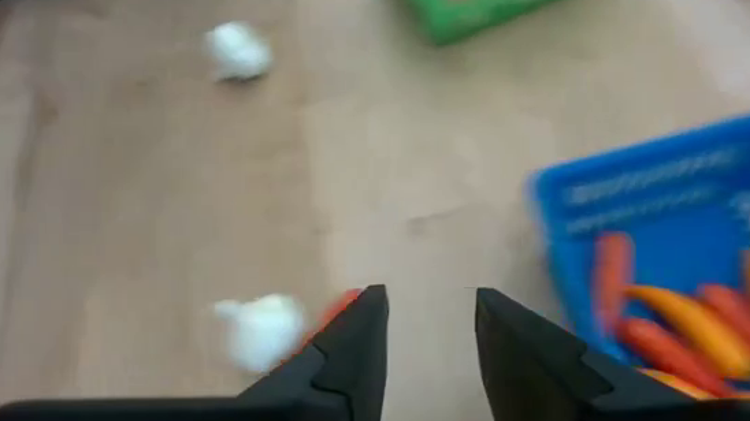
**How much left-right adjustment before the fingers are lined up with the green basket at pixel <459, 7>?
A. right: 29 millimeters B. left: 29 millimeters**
A

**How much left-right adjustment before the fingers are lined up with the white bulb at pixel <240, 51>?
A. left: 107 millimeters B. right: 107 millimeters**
A

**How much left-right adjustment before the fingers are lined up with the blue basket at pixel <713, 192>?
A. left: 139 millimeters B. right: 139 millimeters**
B

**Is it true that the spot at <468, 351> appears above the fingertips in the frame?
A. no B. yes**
A

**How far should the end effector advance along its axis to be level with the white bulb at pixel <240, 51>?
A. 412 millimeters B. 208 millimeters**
B

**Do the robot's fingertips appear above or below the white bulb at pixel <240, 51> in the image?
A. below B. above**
A

